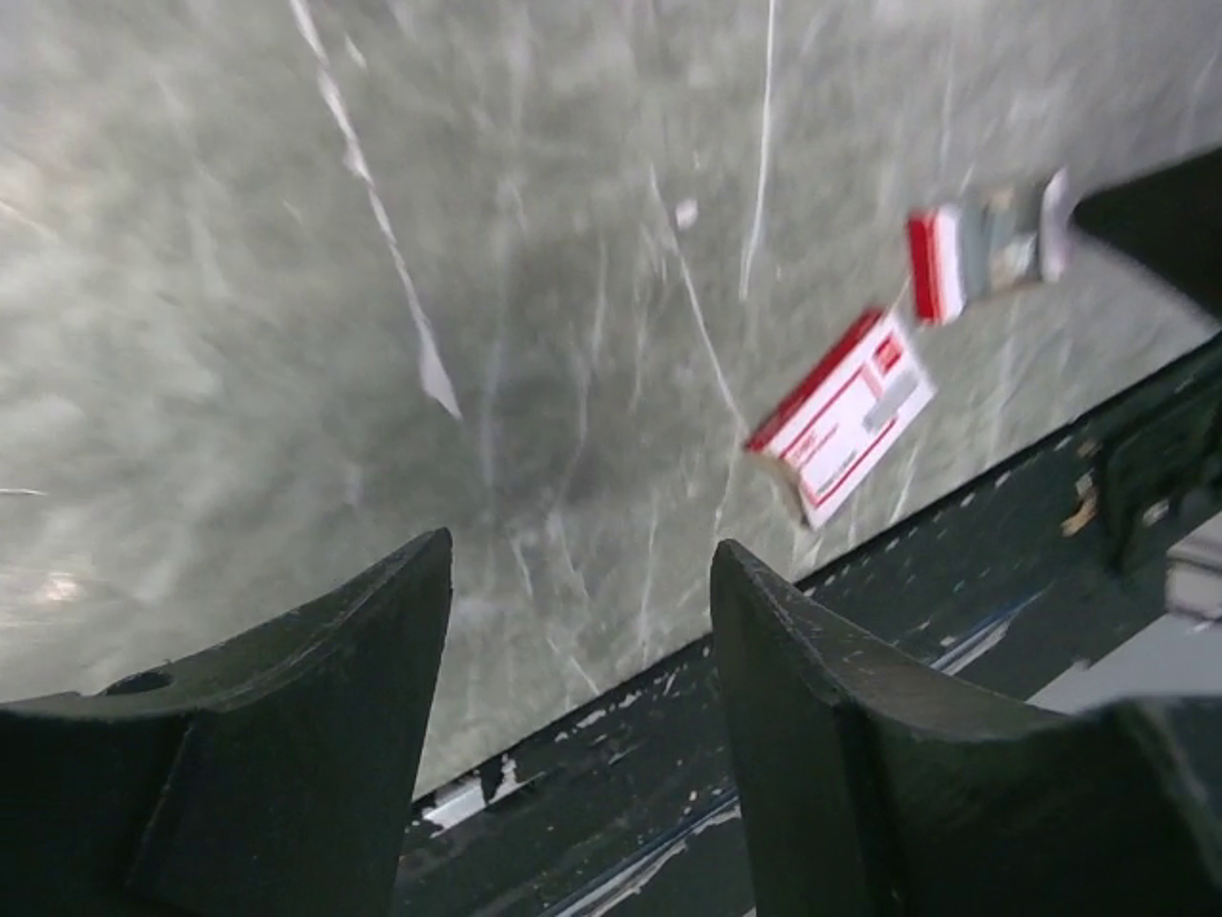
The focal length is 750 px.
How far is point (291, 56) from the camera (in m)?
0.17
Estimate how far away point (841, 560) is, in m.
0.28
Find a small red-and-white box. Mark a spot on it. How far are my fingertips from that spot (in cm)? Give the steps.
Where the fingertips would meet: pixel (578, 552), depth ≈ 14.9 cm
Small red-and-white box: pixel (867, 390), depth ≈ 25.0 cm
Forward = object depth - fingertip depth = 25.0 - 14.9 = 10.1 cm
Right of the fingertips ≈ 9.3 cm
Down from the fingertips ≈ -4.2 cm
Total distance = sqrt(forward^2 + right^2 + down^2) = sqrt(10.1^2 + 9.3^2 + (-4.2)^2) = 14.4 cm
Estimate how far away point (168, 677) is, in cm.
7.7
